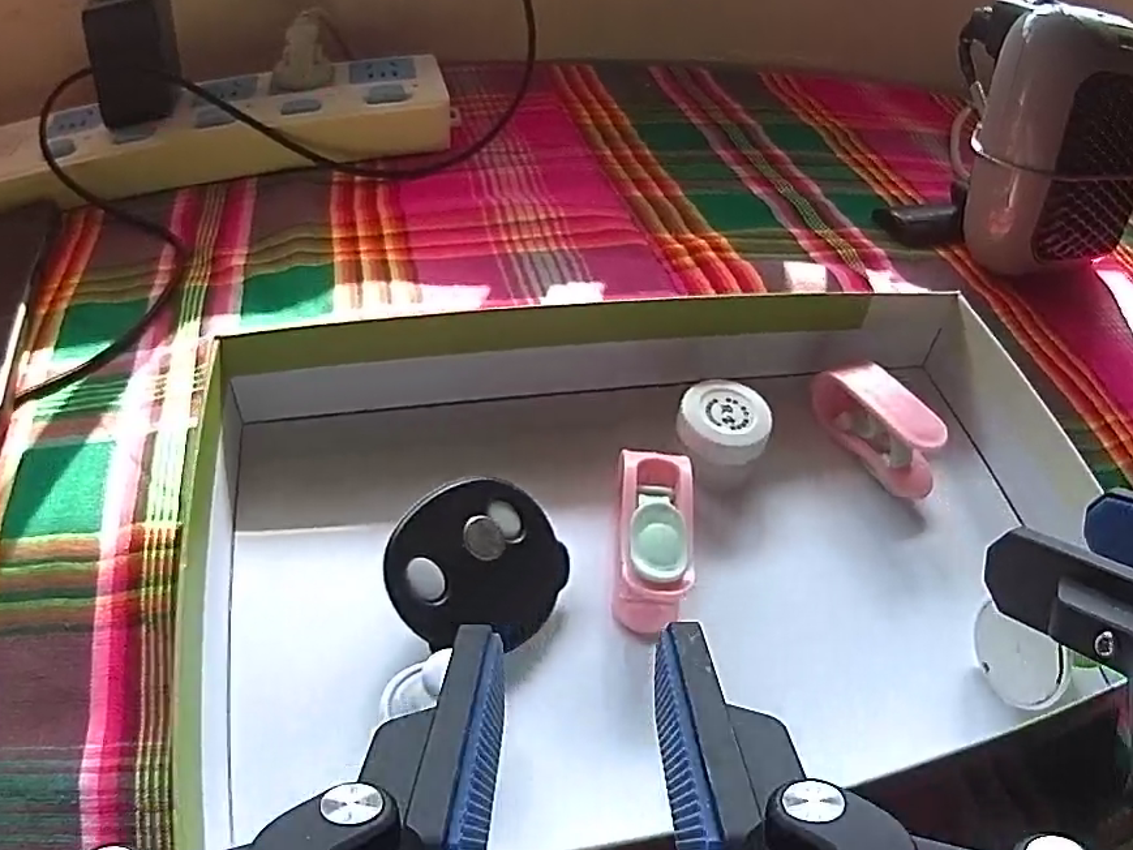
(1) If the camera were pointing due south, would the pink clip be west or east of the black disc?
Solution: west
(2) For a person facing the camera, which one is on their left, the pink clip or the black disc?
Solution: the pink clip
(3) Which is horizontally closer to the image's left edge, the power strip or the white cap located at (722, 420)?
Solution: the power strip
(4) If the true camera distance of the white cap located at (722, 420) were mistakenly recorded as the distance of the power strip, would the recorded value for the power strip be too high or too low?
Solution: too low
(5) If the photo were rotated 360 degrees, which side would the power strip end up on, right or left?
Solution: left
